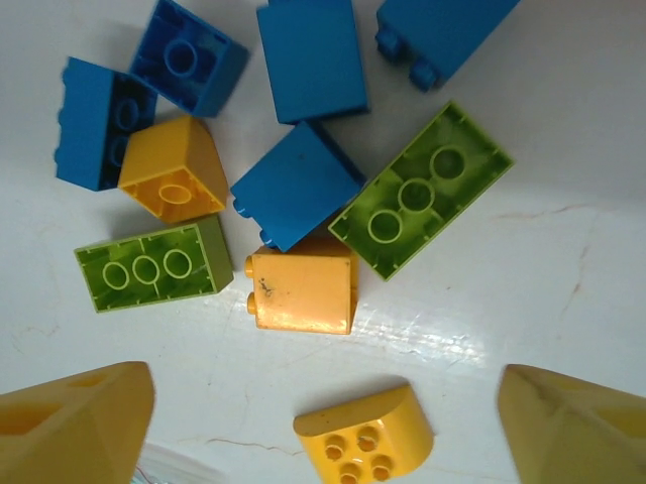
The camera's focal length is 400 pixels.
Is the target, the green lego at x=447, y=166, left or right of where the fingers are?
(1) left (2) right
(2) right
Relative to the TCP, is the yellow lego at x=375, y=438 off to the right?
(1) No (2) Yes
(2) Yes
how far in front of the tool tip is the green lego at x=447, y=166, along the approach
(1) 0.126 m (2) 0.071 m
(2) 0.071 m
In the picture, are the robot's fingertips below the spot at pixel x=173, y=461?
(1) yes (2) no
(2) no
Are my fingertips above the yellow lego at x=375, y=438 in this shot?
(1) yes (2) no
(1) yes
